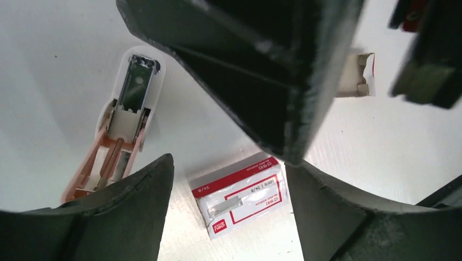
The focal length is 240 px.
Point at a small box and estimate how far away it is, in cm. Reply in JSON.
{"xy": [238, 193], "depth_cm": 17.0}
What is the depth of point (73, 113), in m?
0.147
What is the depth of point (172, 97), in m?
0.164
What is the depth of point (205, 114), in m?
0.172
